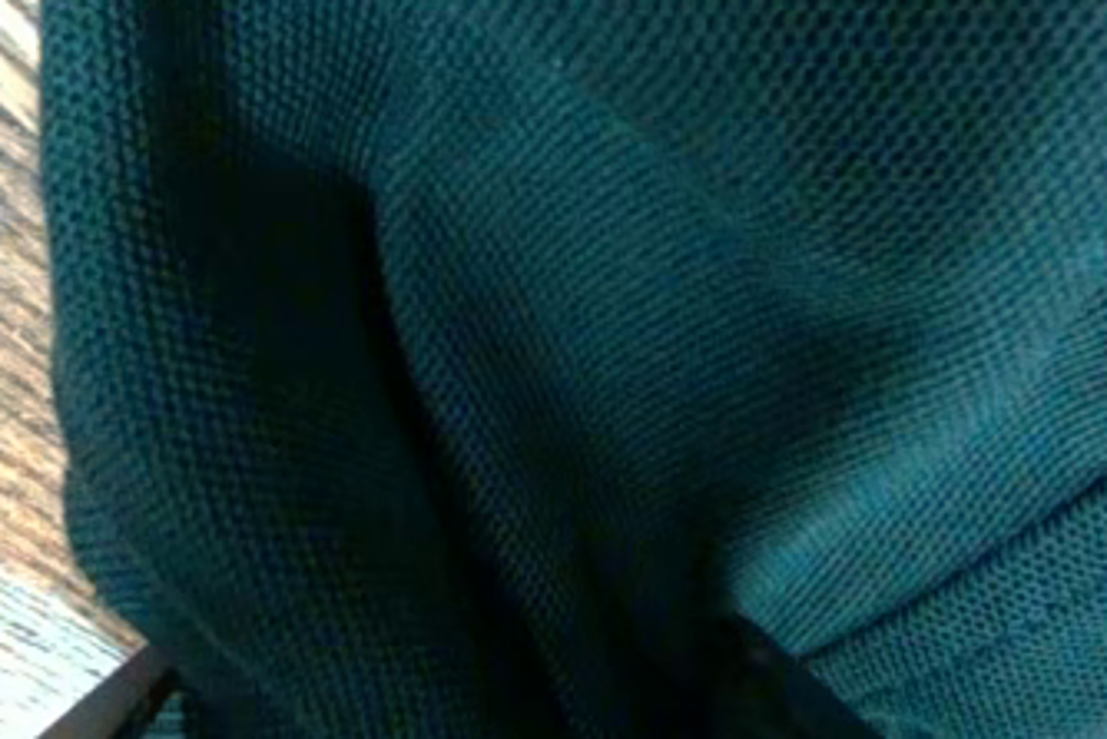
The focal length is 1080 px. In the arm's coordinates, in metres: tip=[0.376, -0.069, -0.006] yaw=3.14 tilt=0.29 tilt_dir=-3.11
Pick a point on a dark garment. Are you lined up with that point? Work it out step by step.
Dark garment: pixel (803, 223)
Where the gripper would land: (458, 671)
Gap right in the image ≈ 0.022 m
Gap up in the image ≈ 0.044 m
Image right, in the arm's axes = (cos(yaw), sin(yaw)) = (cos(3.14), sin(3.14)) = (-1.000, 0.002)
Image up, in the arm's axes = (-sin(yaw), cos(yaw)) = (-0.002, -1.000)
Move = gap right * image right + gap up * image up = 0.022 * (-1.000, 0.002) + 0.044 * (-0.002, -1.000) = (-0.022, -0.044) m
New position = tip + move = (0.376, -0.069) + (-0.022, -0.044) = (0.354, -0.113) m
Distance to move = sqrt((-0.022)^2 + (-0.044)^2) = 0.049 m
Lined up (within 0.02 m)? 0.049 >= 0.02, so no
